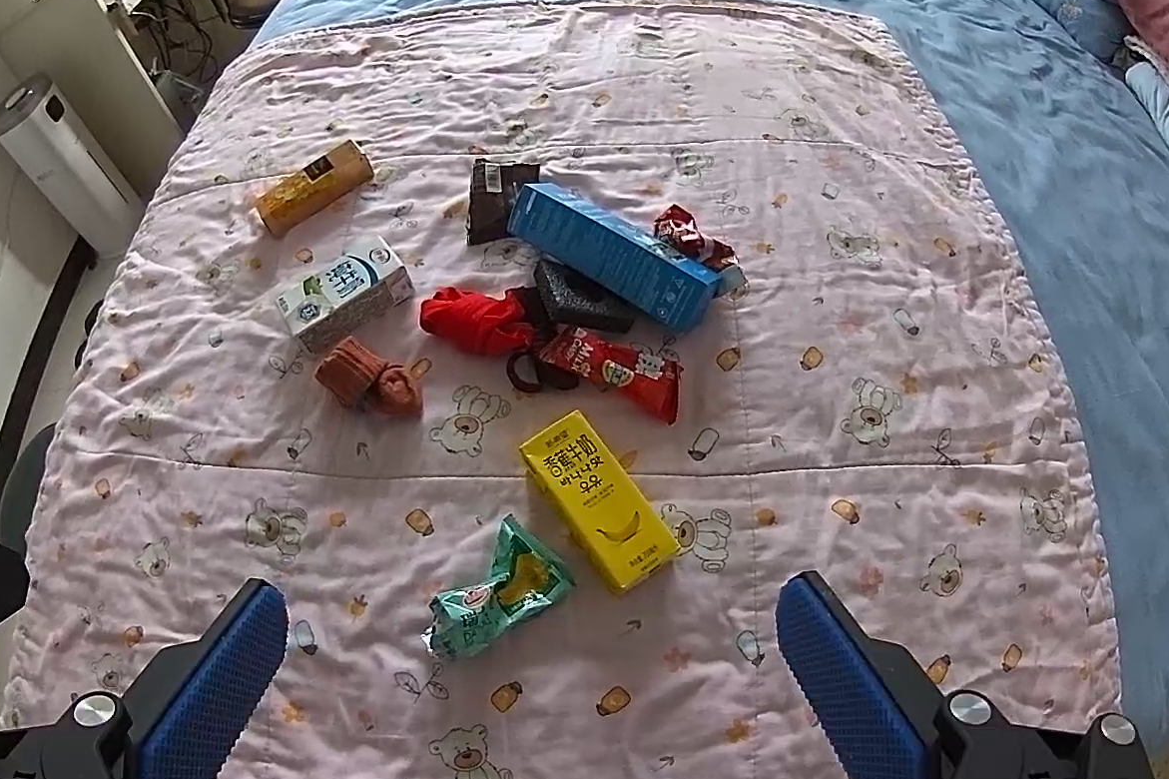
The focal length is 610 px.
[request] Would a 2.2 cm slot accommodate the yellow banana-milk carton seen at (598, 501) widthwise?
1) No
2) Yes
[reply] 1) No
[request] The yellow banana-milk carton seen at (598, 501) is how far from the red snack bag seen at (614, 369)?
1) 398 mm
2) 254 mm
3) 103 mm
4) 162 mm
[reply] 3) 103 mm
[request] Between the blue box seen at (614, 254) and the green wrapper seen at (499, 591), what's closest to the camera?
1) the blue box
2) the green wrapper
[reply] 2) the green wrapper
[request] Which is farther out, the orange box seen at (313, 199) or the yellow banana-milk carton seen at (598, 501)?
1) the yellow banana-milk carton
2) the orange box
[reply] 2) the orange box
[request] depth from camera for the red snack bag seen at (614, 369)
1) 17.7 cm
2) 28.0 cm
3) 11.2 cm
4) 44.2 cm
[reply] 4) 44.2 cm
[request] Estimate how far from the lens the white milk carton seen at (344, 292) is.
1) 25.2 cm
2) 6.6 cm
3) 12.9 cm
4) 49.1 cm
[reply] 4) 49.1 cm
